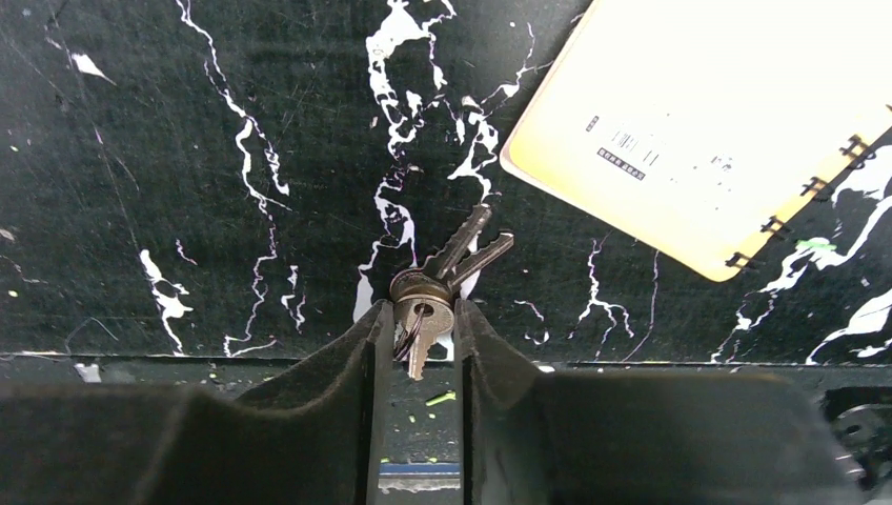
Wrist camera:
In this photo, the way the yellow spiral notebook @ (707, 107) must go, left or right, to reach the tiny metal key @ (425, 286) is left.
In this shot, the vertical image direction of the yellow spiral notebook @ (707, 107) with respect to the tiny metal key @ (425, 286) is up.
